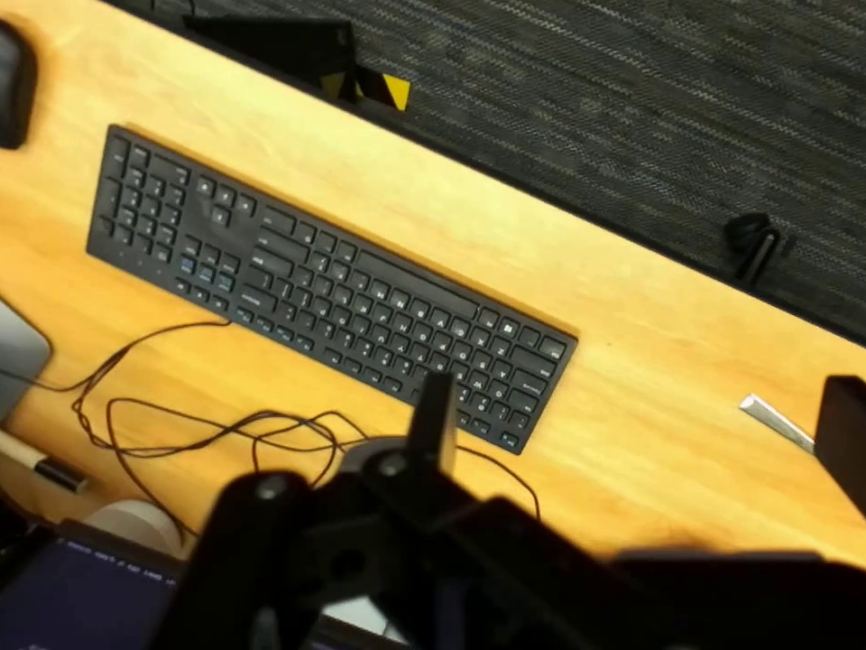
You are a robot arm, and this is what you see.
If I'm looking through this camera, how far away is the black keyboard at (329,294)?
23.7 in
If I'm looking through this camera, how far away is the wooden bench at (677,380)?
22.2 in
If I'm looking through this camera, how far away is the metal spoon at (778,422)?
22.1 in
